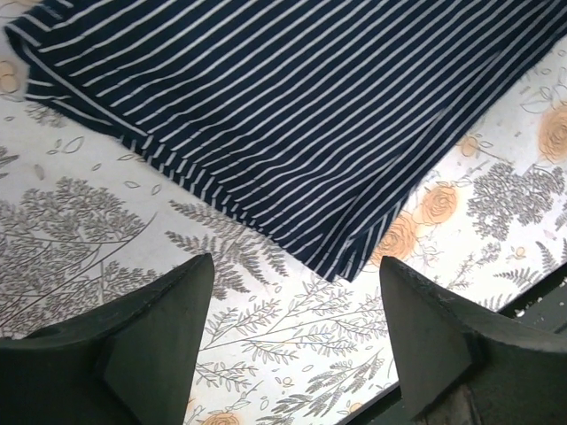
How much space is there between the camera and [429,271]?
0.874 ft

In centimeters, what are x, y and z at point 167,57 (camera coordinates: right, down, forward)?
(-5.3, -7.1, 17.7)

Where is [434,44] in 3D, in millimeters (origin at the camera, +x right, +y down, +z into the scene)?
(84, -93, 208)

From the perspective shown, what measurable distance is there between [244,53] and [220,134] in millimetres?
41

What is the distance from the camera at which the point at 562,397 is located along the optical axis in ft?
0.159

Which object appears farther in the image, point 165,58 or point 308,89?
point 308,89

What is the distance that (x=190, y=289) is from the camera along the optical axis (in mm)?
118

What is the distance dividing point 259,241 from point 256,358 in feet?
0.271

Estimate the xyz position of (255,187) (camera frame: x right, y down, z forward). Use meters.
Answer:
(-0.015, -0.014, 0.210)

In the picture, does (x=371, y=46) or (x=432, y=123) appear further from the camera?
(x=432, y=123)

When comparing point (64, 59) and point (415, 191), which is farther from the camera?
point (415, 191)

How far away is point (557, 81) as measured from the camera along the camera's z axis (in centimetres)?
24.7

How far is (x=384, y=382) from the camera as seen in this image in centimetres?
28.7

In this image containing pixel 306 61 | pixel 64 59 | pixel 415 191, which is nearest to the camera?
pixel 64 59

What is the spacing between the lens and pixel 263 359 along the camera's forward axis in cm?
25.3

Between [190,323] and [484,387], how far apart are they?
0.084 meters

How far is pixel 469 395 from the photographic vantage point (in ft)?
0.224

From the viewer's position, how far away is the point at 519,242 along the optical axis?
0.280 metres

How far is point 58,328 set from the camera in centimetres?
7.9

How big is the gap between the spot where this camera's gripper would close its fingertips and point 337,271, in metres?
0.093

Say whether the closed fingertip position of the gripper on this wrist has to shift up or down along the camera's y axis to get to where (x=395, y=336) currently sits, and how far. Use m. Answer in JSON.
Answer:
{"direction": "down", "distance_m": 0.020}

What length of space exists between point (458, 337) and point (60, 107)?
0.618 ft

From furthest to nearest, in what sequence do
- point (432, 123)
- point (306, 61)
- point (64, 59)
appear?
1. point (432, 123)
2. point (306, 61)
3. point (64, 59)

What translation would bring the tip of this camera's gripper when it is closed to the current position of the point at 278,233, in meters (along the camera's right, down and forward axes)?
(-0.007, -0.008, 0.073)

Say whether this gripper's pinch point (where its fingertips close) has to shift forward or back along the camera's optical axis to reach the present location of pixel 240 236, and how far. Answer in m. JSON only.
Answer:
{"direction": "forward", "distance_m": 0.076}

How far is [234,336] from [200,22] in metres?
0.179

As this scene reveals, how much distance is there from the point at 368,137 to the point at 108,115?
13.6 cm
